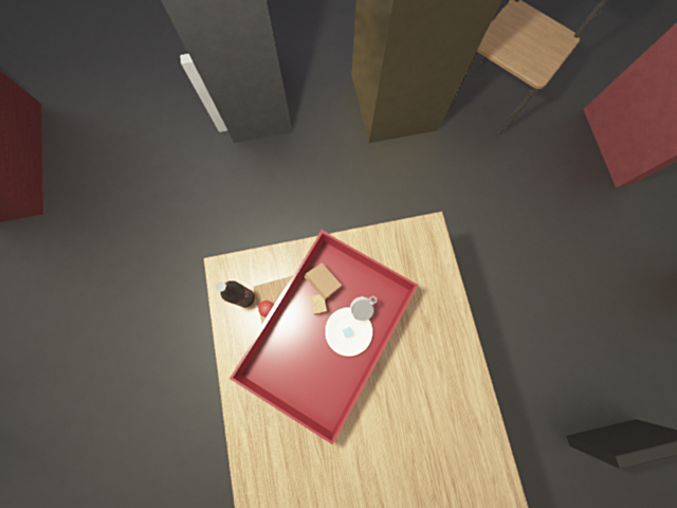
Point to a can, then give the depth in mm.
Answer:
(362,309), 1292 mm

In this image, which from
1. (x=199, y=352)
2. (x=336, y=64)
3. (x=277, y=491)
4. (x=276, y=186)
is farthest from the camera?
(x=336, y=64)

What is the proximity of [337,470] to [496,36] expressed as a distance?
2.217 m

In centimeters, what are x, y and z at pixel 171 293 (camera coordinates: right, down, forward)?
(-95.5, 22.7, 205.0)

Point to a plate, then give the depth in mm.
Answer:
(351,341), 1330 mm

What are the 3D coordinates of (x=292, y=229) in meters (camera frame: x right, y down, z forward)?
(-0.276, -0.149, 2.148)

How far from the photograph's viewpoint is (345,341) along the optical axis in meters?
1.330

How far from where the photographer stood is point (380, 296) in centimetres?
137.4

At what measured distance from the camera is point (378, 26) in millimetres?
1580

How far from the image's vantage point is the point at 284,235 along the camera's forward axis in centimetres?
213.8

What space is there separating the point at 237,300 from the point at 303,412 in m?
0.471

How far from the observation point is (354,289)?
1.380 metres

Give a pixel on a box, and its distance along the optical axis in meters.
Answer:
(323, 280), 1.307 meters

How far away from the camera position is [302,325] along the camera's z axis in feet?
4.415

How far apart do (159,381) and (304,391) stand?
1.085m

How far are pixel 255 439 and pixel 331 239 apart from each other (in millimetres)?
757

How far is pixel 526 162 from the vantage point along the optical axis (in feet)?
7.437

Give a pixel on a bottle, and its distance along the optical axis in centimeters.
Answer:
[236,293], 116.2 centimeters

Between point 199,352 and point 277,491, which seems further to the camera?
point 199,352

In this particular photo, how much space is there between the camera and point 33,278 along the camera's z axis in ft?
6.767

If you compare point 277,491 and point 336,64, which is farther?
point 336,64
